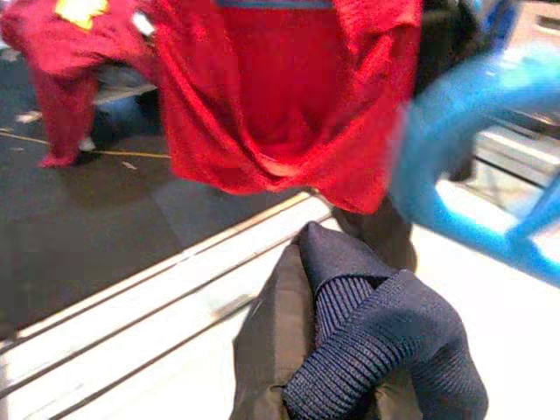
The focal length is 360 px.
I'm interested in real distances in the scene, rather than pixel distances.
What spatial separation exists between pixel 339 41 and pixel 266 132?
197 millimetres

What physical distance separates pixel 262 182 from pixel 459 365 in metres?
0.500

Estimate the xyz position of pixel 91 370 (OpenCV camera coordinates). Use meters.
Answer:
(-0.452, 0.379, 0.842)

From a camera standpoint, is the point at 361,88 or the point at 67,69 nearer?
the point at 361,88

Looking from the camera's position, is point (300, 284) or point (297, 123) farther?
point (297, 123)

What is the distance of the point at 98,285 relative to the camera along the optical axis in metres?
1.029

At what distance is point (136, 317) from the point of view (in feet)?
3.102

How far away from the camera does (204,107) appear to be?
0.534m

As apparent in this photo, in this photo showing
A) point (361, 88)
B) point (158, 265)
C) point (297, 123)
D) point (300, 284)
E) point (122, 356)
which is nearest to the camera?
point (300, 284)

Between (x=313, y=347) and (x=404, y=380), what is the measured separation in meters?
0.016

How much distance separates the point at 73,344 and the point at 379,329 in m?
1.047

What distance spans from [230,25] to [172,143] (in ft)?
0.771

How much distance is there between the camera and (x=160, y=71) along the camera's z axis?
1.751 feet

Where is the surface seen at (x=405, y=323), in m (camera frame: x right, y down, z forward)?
(0.022, 0.020, 0.064)

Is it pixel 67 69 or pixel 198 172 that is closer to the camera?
pixel 198 172

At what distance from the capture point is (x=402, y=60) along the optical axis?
1.482 feet

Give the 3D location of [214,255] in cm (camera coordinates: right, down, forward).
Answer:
(-20.6, 13.9, 107.5)

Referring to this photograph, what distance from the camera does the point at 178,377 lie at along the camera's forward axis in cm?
81.9

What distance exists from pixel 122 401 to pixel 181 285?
12.09 inches

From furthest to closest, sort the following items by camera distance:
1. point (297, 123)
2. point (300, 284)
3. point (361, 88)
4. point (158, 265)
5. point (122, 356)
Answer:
point (158, 265), point (122, 356), point (297, 123), point (361, 88), point (300, 284)

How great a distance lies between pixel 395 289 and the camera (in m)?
0.069

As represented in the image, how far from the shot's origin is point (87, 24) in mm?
1230

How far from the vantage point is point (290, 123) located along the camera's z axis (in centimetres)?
59.0
